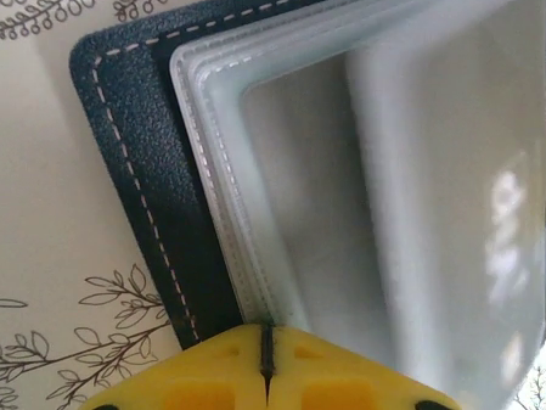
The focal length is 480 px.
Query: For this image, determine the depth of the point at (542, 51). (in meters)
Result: 0.094 m
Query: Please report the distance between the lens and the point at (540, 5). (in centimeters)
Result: 9.0 cm
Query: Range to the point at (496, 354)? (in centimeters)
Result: 11.7 cm
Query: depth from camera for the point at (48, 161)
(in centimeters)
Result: 7.3 cm
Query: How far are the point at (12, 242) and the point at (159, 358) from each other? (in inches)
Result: 1.4 in
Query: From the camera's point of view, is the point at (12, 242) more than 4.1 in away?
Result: no
